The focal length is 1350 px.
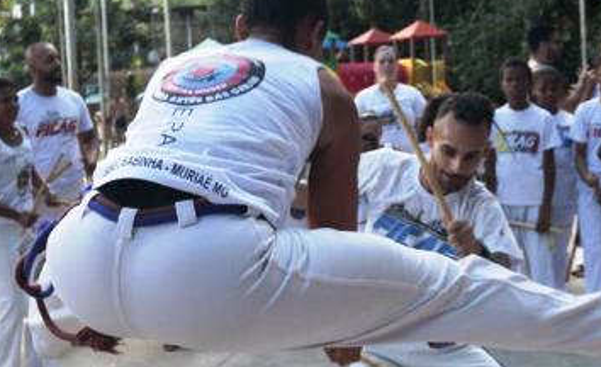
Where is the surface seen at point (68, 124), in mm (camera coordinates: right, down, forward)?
(-1577, -401, 9169)

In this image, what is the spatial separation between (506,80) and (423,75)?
22.0m

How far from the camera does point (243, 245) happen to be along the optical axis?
3.72m

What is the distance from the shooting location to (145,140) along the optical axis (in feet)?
12.8

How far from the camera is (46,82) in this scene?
919 centimetres

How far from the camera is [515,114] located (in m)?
9.68

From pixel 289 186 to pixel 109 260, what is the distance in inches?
23.1

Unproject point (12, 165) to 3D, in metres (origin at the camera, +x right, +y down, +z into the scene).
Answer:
(-1.81, -0.12, 8.43)

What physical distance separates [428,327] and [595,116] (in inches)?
231

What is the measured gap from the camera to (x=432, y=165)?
5.43 meters

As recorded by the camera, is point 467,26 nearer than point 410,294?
No

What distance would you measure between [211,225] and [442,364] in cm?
139

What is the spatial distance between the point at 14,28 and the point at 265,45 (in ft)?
144

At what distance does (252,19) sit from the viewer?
427 cm

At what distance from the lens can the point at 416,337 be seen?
408 centimetres

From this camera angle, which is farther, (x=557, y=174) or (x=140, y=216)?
(x=557, y=174)

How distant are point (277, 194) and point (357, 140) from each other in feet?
1.24

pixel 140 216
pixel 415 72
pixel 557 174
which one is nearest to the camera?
pixel 140 216

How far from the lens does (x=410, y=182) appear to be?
5.34 metres

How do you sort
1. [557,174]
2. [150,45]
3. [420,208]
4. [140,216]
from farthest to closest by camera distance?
[150,45] > [557,174] > [420,208] > [140,216]

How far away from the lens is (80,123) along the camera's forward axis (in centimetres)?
931

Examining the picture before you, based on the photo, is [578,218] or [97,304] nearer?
[97,304]

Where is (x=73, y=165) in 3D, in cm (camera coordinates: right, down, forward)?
(-154, -12, 915)
